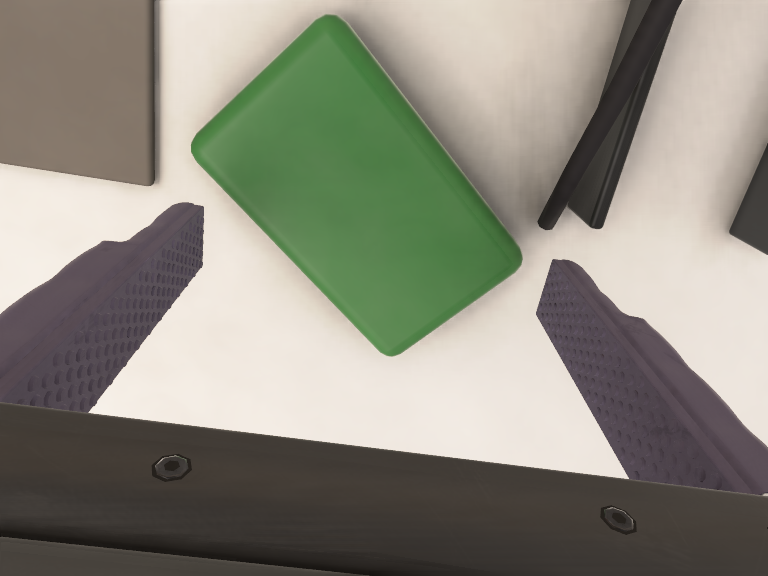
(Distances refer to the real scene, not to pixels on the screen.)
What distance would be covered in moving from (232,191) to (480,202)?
0.330ft

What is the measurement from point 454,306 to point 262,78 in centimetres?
12.1

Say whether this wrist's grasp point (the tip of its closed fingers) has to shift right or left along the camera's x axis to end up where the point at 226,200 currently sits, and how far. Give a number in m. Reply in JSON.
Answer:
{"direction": "left", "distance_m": 0.069}

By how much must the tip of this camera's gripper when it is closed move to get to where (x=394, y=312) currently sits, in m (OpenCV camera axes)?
(0.007, 0.021, 0.036)

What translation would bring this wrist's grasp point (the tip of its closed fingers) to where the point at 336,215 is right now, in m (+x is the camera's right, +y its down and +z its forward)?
(-0.017, -0.020, 0.017)

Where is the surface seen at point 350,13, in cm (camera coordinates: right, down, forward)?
(-1.3, -10.9, 22.0)

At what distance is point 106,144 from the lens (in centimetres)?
23.5

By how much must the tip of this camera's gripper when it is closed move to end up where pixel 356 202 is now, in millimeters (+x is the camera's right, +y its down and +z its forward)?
(-9, -25, 15)

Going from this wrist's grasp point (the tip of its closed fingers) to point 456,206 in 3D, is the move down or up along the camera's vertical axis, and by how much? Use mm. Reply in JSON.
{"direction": "up", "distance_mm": 23}

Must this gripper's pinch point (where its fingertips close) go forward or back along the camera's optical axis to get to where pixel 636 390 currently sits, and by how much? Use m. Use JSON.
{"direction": "back", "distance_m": 0.070}

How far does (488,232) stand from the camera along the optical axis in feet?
0.752

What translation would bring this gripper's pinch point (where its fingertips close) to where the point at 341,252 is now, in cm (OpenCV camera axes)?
(-1.5, -0.5, 2.4)

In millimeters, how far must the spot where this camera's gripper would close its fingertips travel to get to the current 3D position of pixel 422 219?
32

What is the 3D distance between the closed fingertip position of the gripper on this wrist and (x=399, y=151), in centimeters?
4.5

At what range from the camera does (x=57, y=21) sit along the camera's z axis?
0.707 feet

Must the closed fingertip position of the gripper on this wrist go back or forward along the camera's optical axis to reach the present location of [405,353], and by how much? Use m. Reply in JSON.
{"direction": "forward", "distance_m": 0.077}

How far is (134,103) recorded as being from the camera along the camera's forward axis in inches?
8.98

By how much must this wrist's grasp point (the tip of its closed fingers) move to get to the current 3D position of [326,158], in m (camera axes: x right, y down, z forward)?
(-0.020, -0.041, 0.008)

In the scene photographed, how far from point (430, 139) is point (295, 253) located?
0.237 feet

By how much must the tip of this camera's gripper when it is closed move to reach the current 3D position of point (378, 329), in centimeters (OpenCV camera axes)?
(0.0, 2.8, 3.9)
